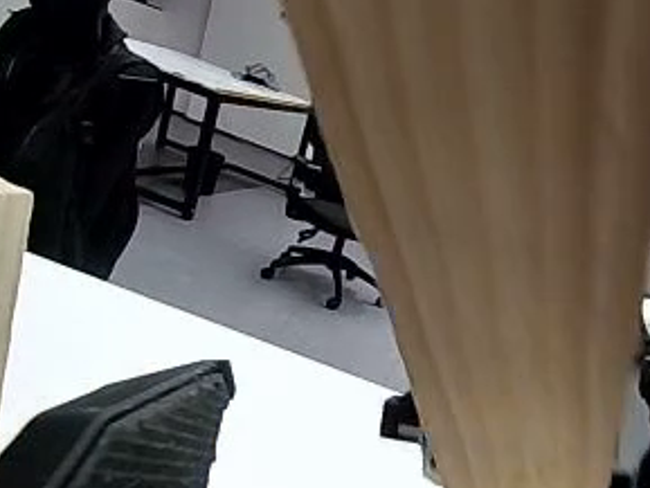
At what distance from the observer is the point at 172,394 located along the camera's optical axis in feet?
0.28

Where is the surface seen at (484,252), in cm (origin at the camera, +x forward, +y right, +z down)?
(7.7, 1.8, 0.1)

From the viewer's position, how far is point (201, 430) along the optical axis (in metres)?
0.09

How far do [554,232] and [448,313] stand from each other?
0.02 metres

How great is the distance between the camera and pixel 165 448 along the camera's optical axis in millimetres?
82

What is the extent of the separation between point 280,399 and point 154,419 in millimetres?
560

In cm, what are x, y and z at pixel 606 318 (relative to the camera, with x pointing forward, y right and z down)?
(7.6, 3.3, 0.9)

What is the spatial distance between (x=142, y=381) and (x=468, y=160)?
0.163 feet

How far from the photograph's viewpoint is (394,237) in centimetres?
8.1

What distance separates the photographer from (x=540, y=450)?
10.5 centimetres

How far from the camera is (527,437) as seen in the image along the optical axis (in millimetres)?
103

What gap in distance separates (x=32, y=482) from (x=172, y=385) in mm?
26

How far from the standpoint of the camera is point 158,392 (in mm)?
84

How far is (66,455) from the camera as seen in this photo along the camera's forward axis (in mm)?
66

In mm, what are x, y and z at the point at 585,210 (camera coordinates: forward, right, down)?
(68, 27, -4)

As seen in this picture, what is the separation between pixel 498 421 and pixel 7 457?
67 mm

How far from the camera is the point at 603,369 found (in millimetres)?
85
